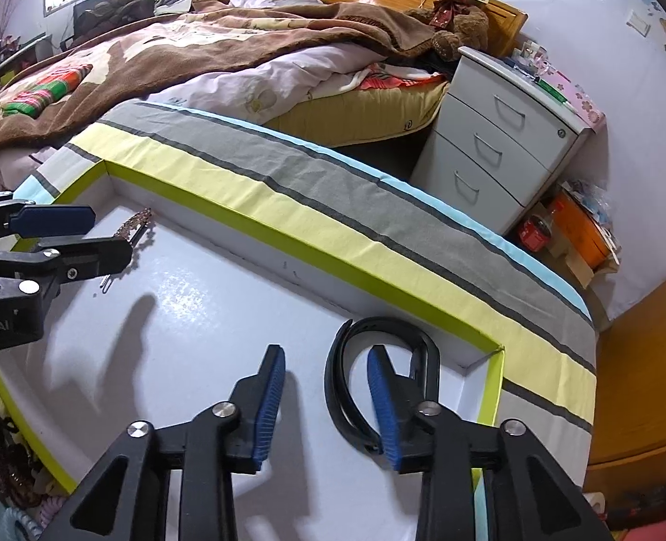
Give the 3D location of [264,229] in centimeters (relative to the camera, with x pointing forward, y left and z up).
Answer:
(13.7, 3.3, 2.0)

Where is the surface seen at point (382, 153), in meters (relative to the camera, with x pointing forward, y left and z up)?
(0.938, -0.173, 0.404)

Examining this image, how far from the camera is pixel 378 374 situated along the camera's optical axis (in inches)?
4.03

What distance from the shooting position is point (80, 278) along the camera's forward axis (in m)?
0.091

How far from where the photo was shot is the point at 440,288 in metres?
0.176

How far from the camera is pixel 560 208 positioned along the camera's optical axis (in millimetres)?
724

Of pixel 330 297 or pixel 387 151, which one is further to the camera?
pixel 387 151

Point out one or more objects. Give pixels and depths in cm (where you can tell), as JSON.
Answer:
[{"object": "black band", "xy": [350, 385]}, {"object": "clip", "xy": [140, 229], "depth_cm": 15.4}]

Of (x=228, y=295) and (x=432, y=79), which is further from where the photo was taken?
(x=432, y=79)

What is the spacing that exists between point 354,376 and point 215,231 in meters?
0.107

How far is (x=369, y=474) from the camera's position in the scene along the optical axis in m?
0.109

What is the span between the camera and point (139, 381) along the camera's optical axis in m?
0.111

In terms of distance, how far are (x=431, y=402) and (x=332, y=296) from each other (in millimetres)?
81

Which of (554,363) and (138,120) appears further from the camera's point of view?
(138,120)

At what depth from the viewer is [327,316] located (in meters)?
0.149

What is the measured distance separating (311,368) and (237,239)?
3.03 inches

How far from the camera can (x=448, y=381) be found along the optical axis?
141 mm

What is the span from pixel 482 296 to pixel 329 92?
60.7cm
